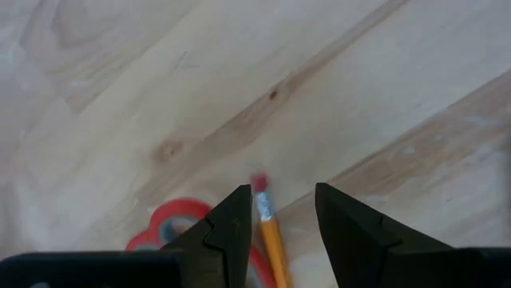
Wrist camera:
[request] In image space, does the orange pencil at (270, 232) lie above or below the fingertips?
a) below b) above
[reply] a)
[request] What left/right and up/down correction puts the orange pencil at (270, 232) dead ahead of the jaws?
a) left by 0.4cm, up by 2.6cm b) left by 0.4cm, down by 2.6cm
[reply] b)
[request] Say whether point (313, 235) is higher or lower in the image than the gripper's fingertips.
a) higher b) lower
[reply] b)
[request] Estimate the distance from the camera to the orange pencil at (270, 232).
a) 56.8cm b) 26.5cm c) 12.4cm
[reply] c)
